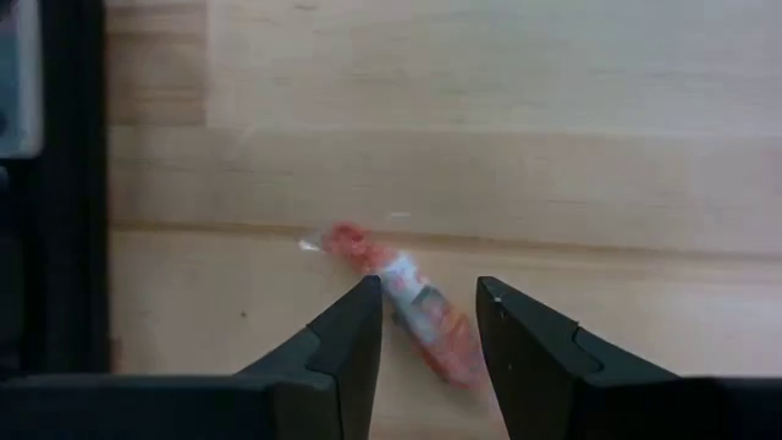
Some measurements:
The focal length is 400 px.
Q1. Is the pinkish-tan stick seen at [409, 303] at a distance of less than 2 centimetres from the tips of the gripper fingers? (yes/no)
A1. yes

